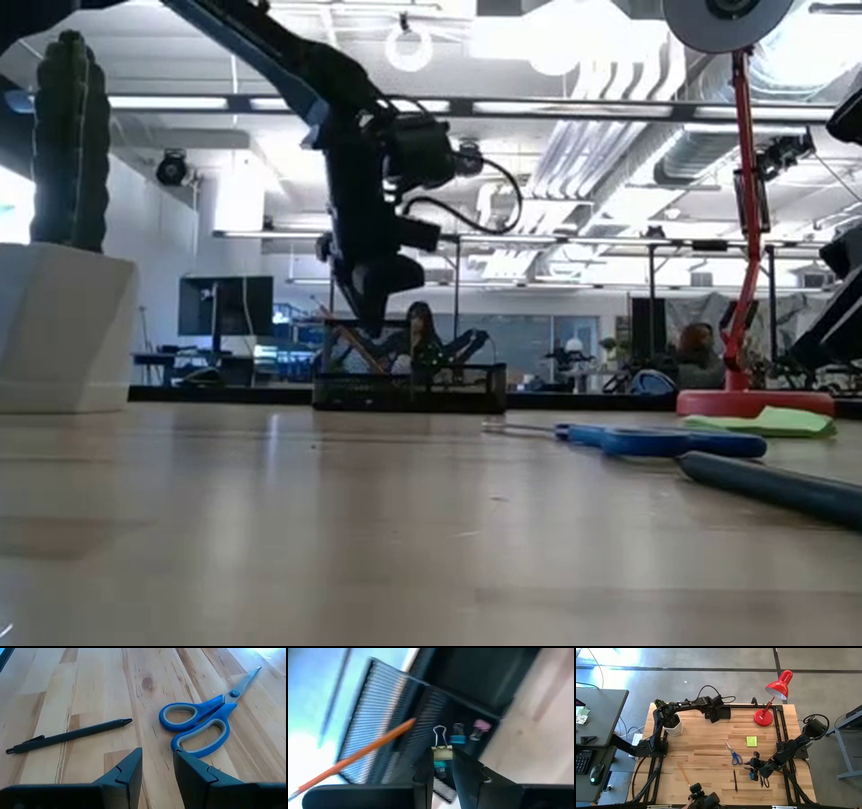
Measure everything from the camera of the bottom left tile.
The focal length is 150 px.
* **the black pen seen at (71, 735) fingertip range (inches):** 4.5
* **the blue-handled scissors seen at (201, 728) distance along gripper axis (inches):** 2.2
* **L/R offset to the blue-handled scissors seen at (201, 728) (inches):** right: 2.0
